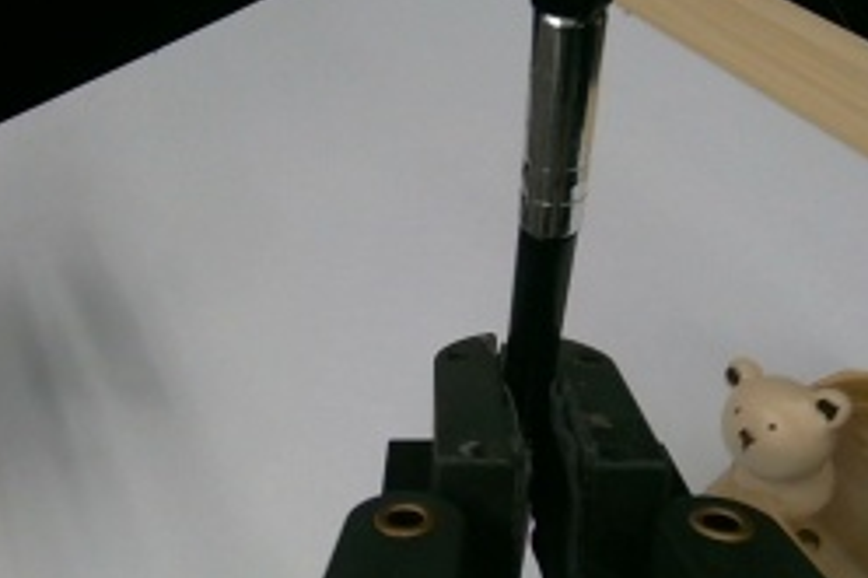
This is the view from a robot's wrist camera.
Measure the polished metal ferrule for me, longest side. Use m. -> approximately 0.022 m
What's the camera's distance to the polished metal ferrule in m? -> approximately 0.069 m
